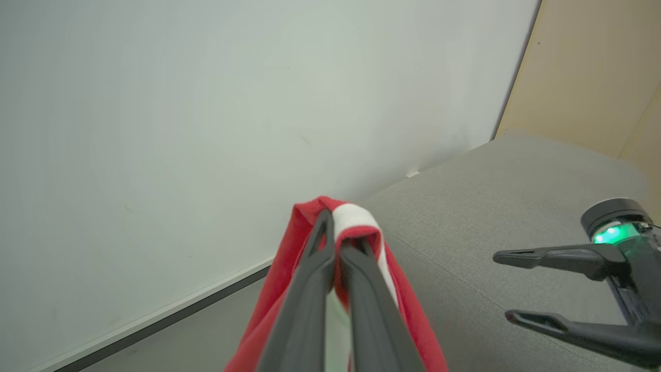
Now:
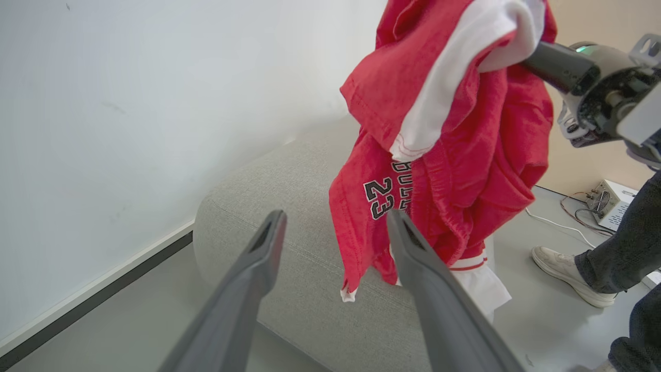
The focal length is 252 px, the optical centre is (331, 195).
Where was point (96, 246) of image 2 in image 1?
[276, 233]
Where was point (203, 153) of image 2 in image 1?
[351, 173]
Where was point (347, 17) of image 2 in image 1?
[487, 52]
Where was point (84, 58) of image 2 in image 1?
[298, 106]
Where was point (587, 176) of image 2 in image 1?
out of view
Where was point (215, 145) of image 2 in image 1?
[360, 168]
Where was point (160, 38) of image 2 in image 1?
[342, 90]
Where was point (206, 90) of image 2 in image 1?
[363, 125]
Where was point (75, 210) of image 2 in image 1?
[272, 206]
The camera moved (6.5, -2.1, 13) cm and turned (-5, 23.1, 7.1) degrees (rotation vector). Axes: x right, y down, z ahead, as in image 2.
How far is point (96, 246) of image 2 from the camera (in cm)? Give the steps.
In image 1: (276, 233)
Lens distortion: too large to triangulate
Depth ≈ 53.2 cm
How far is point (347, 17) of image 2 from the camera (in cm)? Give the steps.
In image 1: (487, 52)
Lens distortion: small
Without the rotation = (487, 52) rotated by (5, -23.1, -7.1) degrees = (356, 32)
Parallax in y = 32 - 17 = 15 px
Pixels from centre = 32 - 195 = -163 px
Depth = (focal length · move down - pixels from centre · move ahead) / parallax = (252 · (-2.1) - (-163) · 13) / 15 = (-529.2 - (-2119)) / 15 = 1589.8 / 15 = 106.0 cm
